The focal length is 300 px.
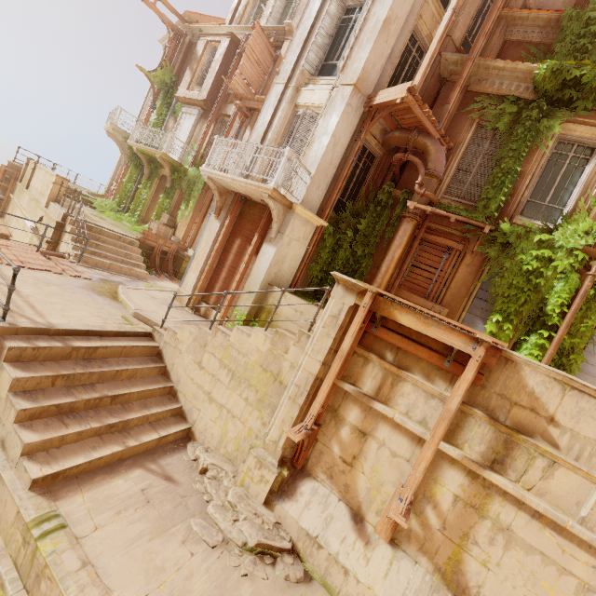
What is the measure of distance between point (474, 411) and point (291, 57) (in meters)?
11.9

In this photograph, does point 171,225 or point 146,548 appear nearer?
point 146,548

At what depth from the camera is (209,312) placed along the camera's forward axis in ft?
33.9

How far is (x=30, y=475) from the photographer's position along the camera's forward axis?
13.5 feet

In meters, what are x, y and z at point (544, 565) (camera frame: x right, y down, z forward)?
(3.24, 3.52, 3.92)

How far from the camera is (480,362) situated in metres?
4.12

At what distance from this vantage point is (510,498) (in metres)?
4.16

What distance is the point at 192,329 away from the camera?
282 inches

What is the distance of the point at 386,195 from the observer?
9.88 metres

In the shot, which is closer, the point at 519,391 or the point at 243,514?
the point at 519,391

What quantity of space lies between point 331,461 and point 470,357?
2.95m

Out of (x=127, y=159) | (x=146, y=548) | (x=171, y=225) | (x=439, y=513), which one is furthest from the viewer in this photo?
(x=127, y=159)

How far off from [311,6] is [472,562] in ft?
49.3

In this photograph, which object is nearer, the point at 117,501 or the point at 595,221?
the point at 117,501

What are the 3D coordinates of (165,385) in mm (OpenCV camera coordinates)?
(-3053, 2003, 6855)

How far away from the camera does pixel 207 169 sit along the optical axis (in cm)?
940

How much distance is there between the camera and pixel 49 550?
3566mm

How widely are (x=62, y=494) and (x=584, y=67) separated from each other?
15.0m

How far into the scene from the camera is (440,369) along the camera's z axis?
4.80m

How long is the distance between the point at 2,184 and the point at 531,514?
1052 inches

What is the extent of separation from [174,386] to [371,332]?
4.78 meters

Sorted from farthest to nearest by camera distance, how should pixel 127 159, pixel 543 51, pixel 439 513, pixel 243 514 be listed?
pixel 127 159
pixel 543 51
pixel 243 514
pixel 439 513

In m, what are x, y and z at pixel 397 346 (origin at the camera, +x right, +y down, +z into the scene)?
(1.71, 0.84, 5.13)
